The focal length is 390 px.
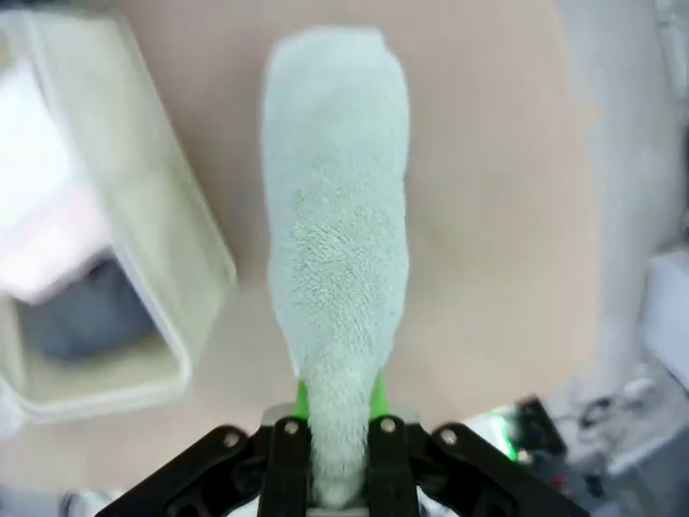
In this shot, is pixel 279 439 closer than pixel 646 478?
Yes

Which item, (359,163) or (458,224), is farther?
(458,224)

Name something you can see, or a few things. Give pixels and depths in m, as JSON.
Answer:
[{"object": "pale teal towel", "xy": [335, 247], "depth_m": 0.131}]

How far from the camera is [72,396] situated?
25.3 cm

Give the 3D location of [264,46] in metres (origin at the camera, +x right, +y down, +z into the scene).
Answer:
(-0.063, -0.173, 0.269)

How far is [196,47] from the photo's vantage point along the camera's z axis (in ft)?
0.866

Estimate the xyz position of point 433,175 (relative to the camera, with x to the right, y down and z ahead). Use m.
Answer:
(0.077, -0.080, 0.327)

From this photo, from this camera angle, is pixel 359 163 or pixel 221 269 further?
pixel 221 269

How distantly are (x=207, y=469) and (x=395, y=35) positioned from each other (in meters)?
0.311

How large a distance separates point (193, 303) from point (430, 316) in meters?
0.237

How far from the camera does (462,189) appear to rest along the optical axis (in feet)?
1.095

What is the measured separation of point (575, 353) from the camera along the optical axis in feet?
1.423

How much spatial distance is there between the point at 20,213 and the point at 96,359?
5.76 inches

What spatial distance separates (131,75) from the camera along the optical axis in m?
0.235

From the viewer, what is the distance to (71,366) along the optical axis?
29.6cm

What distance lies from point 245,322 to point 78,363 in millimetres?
173

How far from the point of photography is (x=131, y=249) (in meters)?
0.194

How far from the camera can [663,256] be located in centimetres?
138.6
